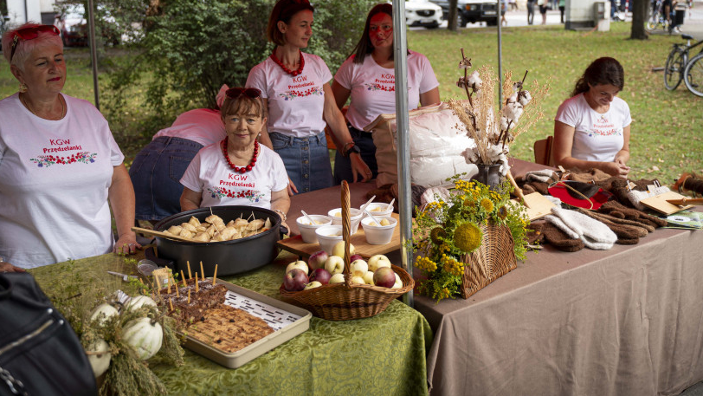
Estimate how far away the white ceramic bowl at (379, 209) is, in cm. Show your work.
Edges: (364, 208), (393, 210)
Actual size ~ 11.2 cm
Apparent size = sqrt((393 - 364)**2 + (210 - 208)**2) = 29 px
Focal length ~ 670 px
Distance = focal length * actual size / apparent size = 670 * 11.2 / 29 = 258.8 cm
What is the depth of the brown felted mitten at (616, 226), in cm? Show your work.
Edges: (582, 212), (647, 230)
Actual size ~ 28.3 cm
Apparent size = sqrt((647 - 582)**2 + (230 - 212)**2) = 67 px
Distance = focal length * actual size / apparent size = 670 * 28.3 / 67 = 283.0 cm
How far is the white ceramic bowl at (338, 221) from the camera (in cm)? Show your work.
Edges: (327, 214), (363, 215)
Actual size ~ 13.9 cm
Apparent size = sqrt((363 - 327)**2 + (215 - 214)**2) = 36 px
Distance = focal length * actual size / apparent size = 670 * 13.9 / 36 = 258.7 cm
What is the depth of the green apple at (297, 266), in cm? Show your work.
Edges: (285, 269), (309, 270)
Actual size ~ 7.6 cm
Apparent size = sqrt((309 - 285)**2 + (270 - 269)**2) = 24 px
Distance = focal length * actual size / apparent size = 670 * 7.6 / 24 = 212.2 cm
